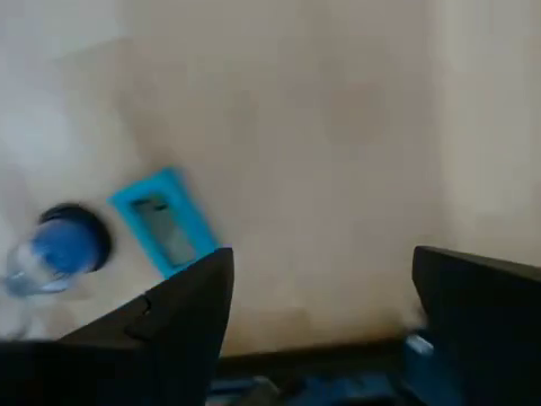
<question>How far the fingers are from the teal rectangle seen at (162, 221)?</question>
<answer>12.3 cm</answer>
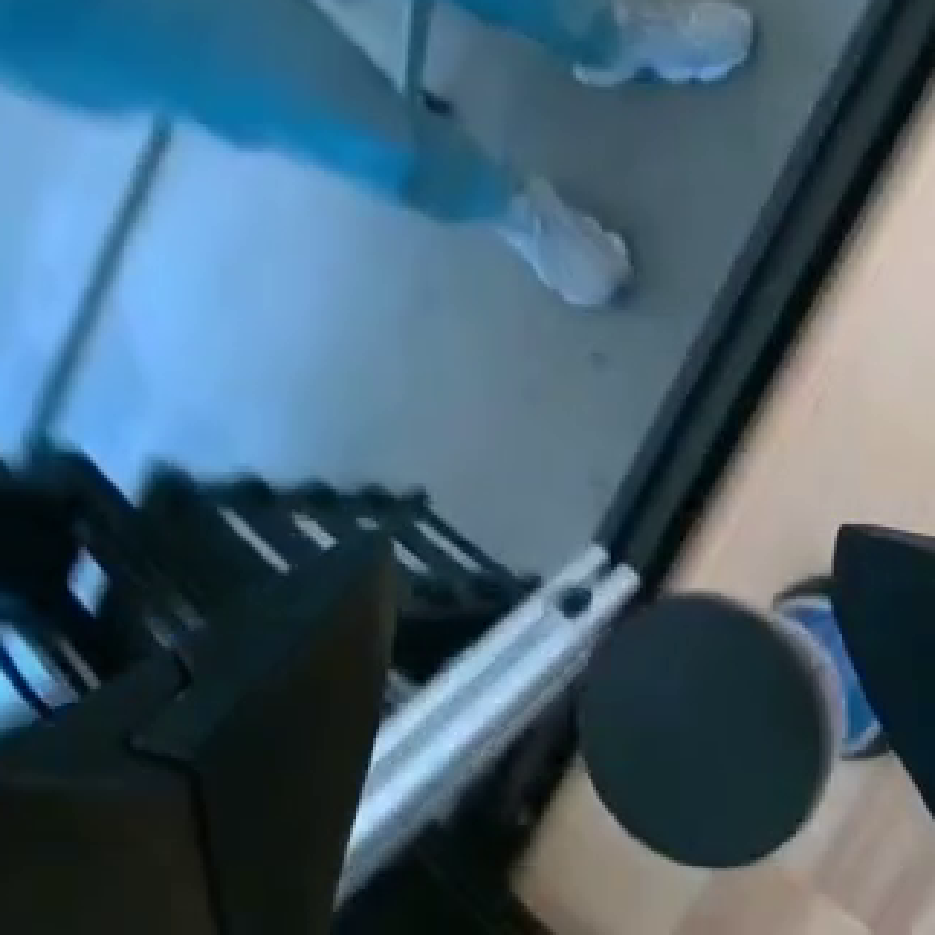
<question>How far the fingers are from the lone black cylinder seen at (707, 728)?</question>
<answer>6.3 cm</answer>
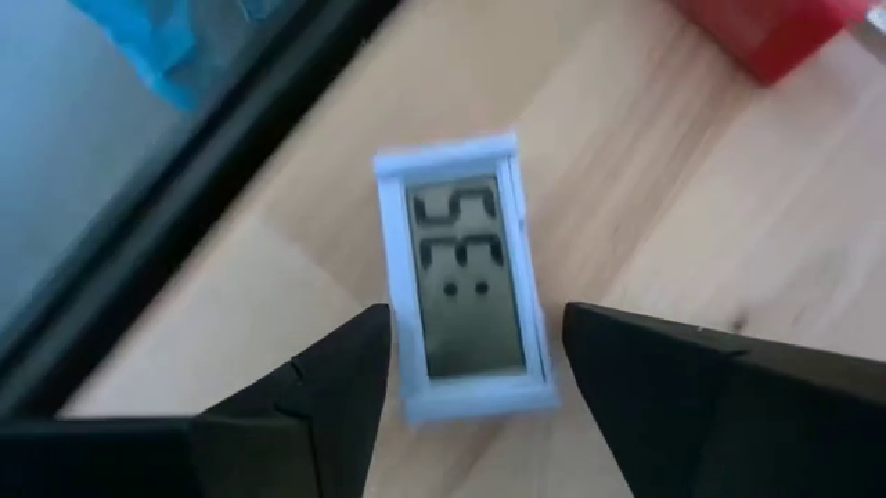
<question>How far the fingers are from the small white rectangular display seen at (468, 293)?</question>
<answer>1.0 cm</answer>
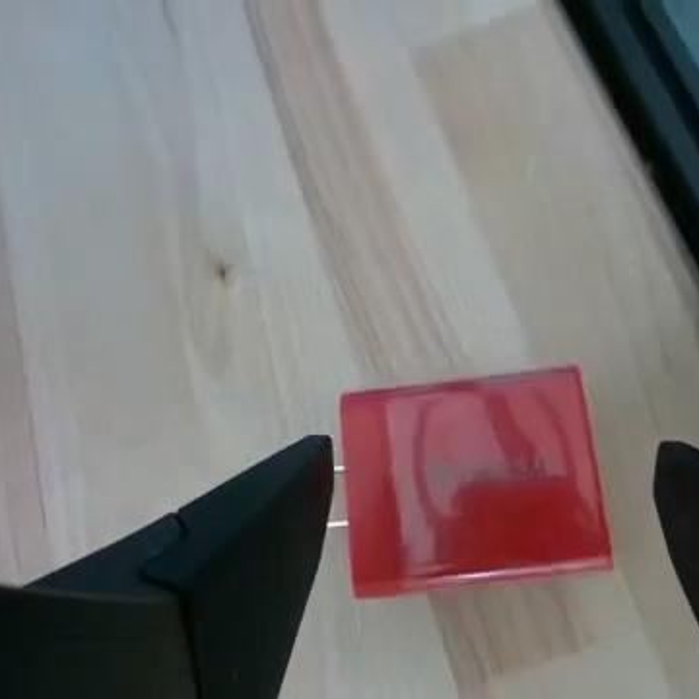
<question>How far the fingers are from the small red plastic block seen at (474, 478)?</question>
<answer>3.0 cm</answer>
